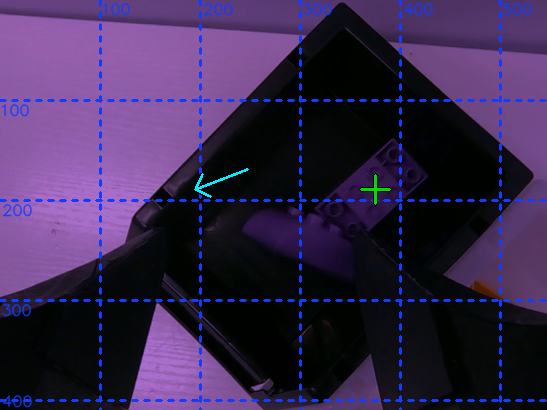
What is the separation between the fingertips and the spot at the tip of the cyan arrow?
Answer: roughly 5.1 centimeters
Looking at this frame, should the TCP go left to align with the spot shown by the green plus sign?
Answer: No.
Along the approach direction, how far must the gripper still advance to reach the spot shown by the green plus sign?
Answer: It's 6.5 centimeters.
